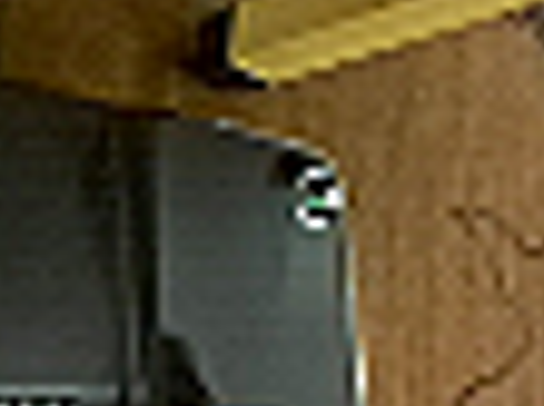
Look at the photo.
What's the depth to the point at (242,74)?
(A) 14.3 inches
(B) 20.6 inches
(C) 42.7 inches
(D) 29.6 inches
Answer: C
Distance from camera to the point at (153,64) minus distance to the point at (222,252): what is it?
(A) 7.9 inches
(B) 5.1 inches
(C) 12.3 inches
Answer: C
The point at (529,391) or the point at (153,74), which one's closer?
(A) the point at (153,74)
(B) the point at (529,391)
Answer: A
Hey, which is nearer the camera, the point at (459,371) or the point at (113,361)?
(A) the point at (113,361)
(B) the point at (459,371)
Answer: A
